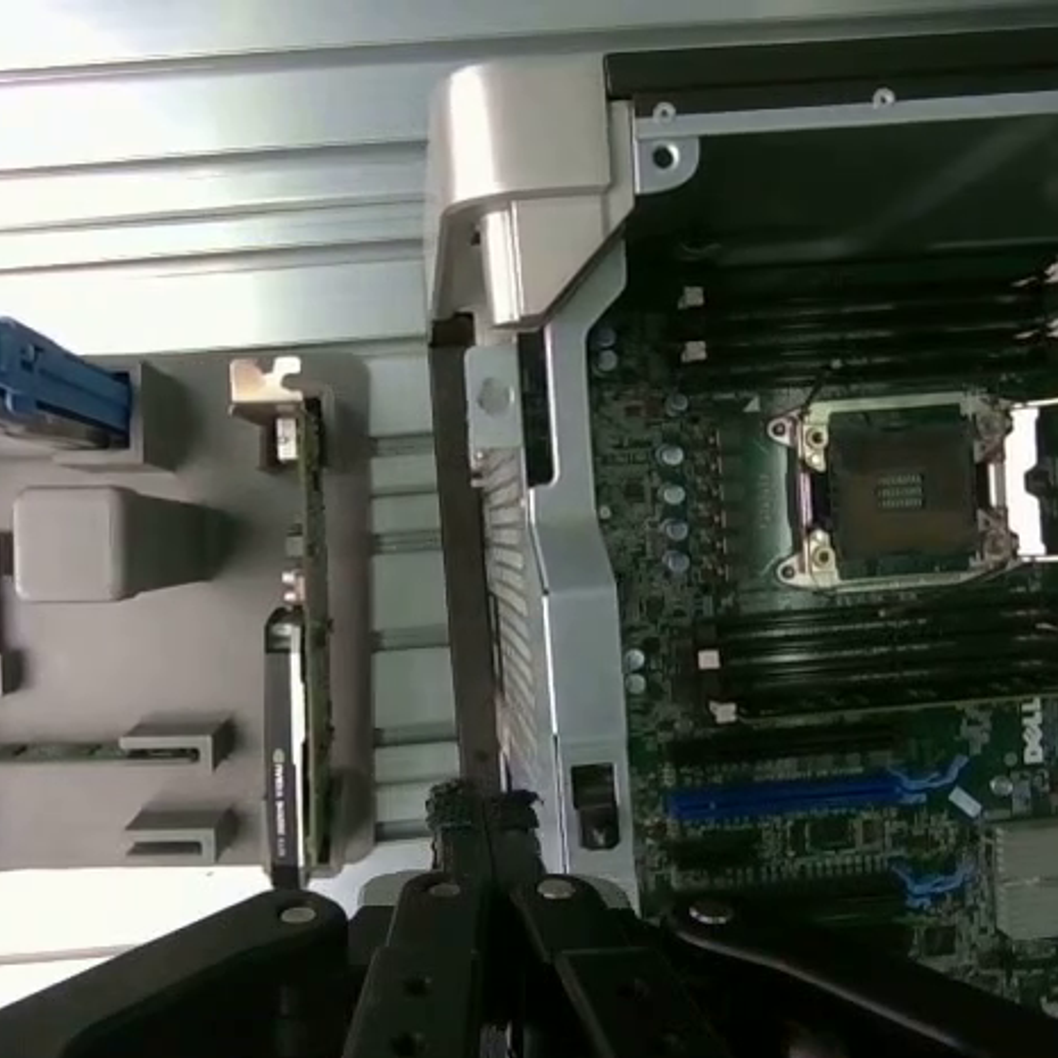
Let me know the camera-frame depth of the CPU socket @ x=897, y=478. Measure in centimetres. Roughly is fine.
35

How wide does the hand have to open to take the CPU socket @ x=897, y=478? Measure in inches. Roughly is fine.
3

